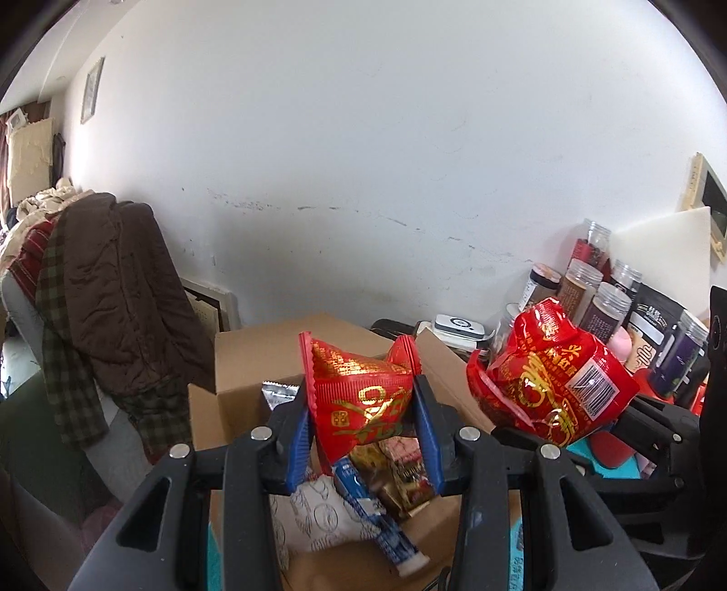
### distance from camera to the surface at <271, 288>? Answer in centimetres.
about 67.3 centimetres

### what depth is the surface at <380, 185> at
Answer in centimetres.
about 47.6 centimetres

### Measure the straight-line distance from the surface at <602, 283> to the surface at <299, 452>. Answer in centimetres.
about 41.6 centimetres

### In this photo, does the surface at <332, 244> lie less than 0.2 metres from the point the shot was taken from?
no

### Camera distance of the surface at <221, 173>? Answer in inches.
about 22.6 inches

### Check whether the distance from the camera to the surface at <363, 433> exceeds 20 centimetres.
no

